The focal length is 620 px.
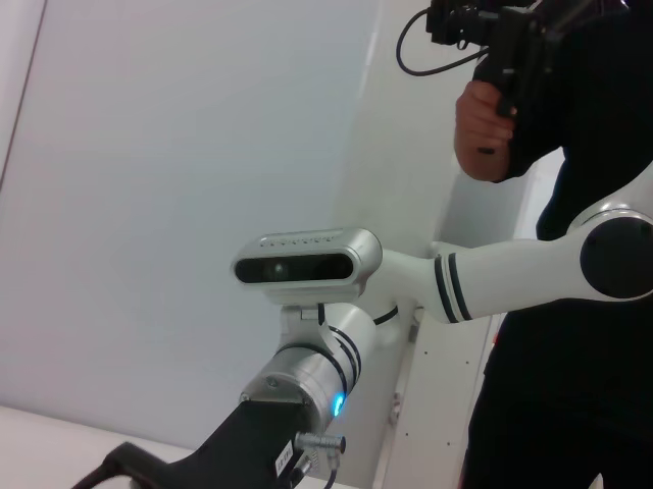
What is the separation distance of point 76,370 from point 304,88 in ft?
1.44

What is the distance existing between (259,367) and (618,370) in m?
0.48

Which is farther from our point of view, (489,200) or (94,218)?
(489,200)

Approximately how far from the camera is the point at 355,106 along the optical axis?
2.531 ft

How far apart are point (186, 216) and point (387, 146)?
1.04m

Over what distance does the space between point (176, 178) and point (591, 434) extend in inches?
26.29

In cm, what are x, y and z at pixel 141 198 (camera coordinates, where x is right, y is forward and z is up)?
(-21.8, 76.3, 6.0)

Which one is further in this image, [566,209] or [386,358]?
[386,358]

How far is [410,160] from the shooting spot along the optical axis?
1.76 meters

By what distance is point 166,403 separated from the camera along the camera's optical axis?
745 millimetres

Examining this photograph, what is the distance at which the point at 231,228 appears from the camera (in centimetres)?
75.8

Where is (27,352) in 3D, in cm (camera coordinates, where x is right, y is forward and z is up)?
(-35.0, 75.0, -12.7)

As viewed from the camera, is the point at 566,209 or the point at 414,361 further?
the point at 414,361

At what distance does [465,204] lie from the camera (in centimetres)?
192.4

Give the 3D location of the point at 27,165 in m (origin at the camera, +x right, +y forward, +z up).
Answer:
(-0.358, 0.767, 0.100)

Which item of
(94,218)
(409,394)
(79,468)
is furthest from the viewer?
(409,394)

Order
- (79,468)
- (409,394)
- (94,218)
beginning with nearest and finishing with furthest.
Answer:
(79,468) → (94,218) → (409,394)

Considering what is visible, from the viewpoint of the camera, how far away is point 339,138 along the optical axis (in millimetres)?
767

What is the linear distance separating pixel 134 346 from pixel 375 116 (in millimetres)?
1102

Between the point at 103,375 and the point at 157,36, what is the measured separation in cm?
42.0

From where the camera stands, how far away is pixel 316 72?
76.9 cm

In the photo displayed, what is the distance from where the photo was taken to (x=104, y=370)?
2.453 ft

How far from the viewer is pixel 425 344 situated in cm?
178.9
